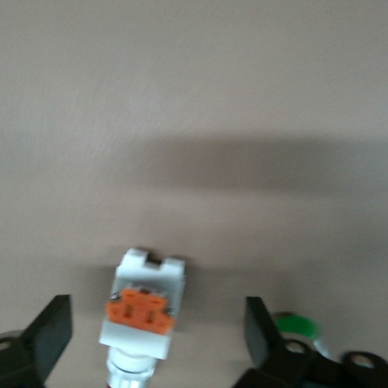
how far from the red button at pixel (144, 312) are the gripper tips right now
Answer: 0.8 cm.
